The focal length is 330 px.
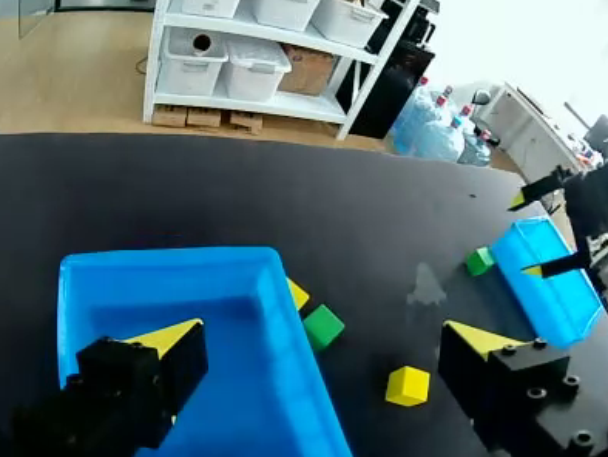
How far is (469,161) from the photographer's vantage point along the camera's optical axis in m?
1.67

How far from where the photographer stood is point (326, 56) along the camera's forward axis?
1.52 m

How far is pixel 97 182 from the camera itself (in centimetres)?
30.5

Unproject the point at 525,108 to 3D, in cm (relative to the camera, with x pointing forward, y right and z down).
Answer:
(228.7, 199.2, -105.5)

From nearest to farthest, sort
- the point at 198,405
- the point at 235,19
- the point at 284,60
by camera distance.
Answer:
the point at 198,405, the point at 235,19, the point at 284,60

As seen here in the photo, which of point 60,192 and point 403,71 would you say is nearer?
point 60,192

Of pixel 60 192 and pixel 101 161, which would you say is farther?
pixel 101 161

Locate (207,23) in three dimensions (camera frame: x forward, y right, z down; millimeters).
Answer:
(1095, -408, -824)

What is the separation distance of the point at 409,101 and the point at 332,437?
1.97m

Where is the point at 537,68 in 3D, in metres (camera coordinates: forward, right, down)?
(2.342, 2.342, -1.577)

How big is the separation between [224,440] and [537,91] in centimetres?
375.3

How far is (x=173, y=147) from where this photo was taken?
37.5 centimetres

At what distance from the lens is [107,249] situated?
0.27 metres

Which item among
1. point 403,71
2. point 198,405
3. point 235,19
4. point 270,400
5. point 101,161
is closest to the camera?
point 198,405

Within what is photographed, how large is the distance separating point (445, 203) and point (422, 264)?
0.17 metres

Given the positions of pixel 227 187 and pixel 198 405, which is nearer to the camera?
pixel 198 405

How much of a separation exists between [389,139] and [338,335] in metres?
1.91

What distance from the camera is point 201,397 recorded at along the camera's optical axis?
0.740 ft

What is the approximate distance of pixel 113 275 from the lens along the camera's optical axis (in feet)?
0.69

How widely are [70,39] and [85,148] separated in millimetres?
2236

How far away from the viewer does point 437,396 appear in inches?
11.60

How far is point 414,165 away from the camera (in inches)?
22.03

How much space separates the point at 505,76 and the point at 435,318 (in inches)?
121.05
